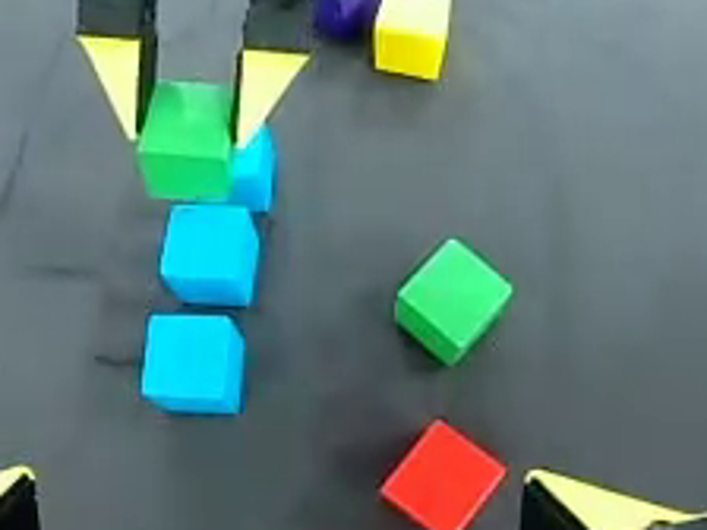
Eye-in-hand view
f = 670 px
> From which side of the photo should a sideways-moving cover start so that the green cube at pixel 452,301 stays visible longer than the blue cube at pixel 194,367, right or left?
left
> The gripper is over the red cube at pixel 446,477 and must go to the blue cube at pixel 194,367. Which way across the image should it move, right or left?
left
